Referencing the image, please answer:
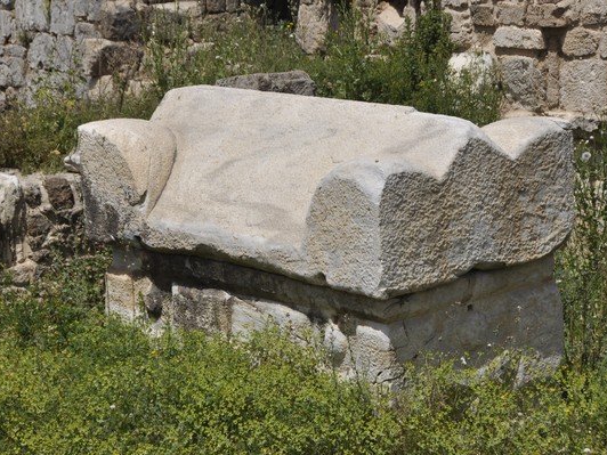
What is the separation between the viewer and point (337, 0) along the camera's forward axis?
29.5 ft

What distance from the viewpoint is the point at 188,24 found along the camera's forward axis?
8955 mm

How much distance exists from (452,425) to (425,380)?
0.20 metres

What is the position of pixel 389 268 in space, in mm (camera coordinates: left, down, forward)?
(-302, 144, 3679)

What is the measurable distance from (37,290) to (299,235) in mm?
1876

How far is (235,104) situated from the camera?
488cm

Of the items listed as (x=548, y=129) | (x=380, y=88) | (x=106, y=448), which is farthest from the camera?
(x=380, y=88)

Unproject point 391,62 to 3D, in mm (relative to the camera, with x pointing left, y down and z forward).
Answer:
(-609, -1139, 7225)

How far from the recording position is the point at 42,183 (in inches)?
218

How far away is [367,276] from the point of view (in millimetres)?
3705

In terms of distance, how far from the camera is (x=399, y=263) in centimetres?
370

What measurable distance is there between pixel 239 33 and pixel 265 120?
405 cm

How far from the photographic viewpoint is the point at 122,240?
15.2ft

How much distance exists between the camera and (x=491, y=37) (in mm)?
7208

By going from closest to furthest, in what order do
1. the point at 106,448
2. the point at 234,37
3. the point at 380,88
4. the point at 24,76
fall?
the point at 106,448 < the point at 380,88 < the point at 234,37 < the point at 24,76

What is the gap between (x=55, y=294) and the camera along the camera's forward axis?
17.4 feet

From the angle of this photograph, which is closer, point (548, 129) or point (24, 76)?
point (548, 129)

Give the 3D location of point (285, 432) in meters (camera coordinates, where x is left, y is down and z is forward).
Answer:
(0.06, 0.68, 3.46)

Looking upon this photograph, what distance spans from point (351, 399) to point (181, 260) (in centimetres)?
117

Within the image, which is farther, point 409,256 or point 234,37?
point 234,37

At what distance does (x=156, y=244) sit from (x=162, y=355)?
56cm

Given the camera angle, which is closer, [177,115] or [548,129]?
[548,129]

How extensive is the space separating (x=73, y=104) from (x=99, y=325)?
2.08 meters
